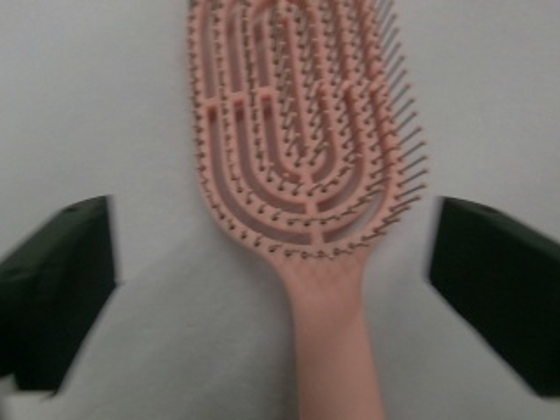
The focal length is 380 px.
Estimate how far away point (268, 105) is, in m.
0.137
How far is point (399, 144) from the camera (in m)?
0.129
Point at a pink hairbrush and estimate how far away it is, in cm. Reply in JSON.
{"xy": [310, 168], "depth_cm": 12.9}
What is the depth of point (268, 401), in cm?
12.8
